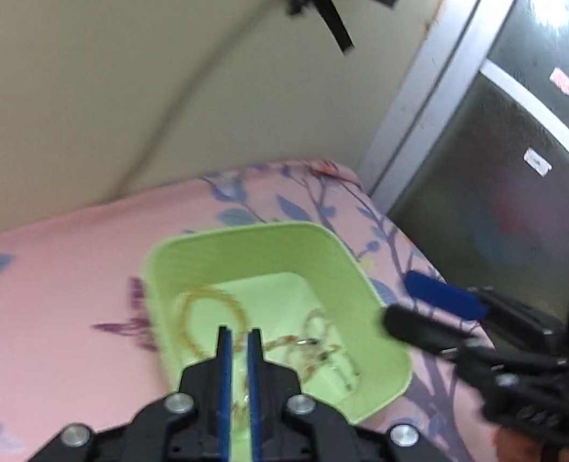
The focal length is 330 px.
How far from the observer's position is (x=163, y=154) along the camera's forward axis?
12.06 inches

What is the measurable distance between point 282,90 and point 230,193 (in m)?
0.132

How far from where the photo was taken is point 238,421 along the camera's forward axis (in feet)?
0.551

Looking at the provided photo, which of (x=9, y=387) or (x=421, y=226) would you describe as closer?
(x=9, y=387)

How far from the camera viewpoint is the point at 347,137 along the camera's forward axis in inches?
18.90

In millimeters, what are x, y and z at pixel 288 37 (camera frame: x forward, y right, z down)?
(286, 10, -189)

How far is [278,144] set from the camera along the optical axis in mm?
399

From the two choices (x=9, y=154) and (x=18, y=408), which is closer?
(x=18, y=408)

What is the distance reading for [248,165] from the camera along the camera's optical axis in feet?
1.304

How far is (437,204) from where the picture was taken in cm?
49.1

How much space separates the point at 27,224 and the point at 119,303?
0.130m

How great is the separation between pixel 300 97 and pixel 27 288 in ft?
1.123

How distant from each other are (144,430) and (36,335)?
213 millimetres

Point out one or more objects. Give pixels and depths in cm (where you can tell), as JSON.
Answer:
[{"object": "floral pink bedsheet", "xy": [17, 331], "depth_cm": 19.1}, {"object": "frosted-glass door", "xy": [556, 126]}]

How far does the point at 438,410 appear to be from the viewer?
270 millimetres

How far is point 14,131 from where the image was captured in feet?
0.600

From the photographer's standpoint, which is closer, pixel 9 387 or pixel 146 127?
pixel 9 387

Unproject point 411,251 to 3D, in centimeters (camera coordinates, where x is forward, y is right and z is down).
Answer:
(42.4, 17.2, 2.4)
